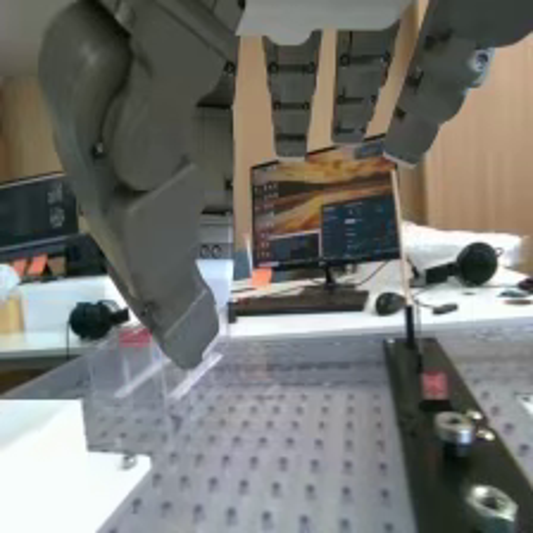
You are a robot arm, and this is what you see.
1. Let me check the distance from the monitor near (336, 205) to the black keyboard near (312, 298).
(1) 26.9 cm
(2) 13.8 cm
(1)
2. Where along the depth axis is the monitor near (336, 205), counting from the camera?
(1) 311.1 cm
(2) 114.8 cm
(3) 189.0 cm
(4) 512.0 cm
(2)
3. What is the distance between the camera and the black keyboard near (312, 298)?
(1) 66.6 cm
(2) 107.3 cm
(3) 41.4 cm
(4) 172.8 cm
(2)
